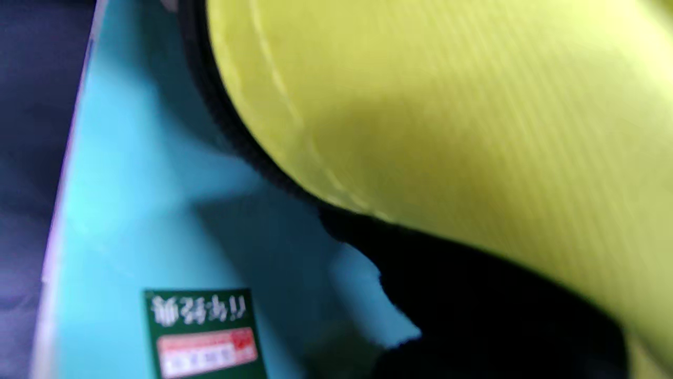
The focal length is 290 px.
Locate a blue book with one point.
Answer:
(142, 221)

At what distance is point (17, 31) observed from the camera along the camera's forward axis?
0.448ft
